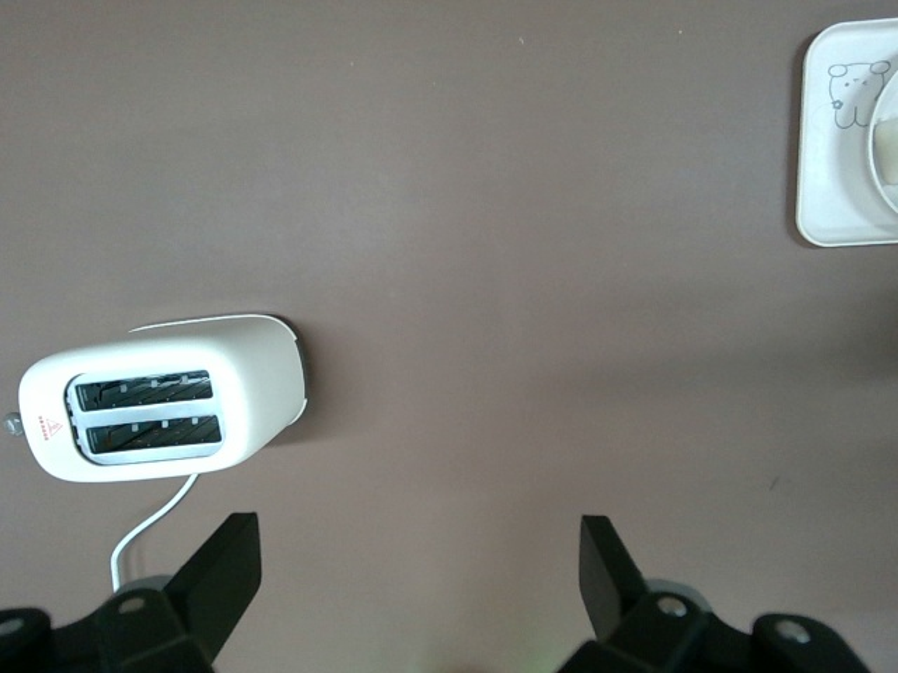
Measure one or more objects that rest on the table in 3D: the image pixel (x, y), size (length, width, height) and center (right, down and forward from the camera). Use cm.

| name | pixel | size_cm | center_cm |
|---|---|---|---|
| white toaster | [198, 396] | [21.3, 13.3, 16.7] | [-27.2, 5.3, 56.2] |

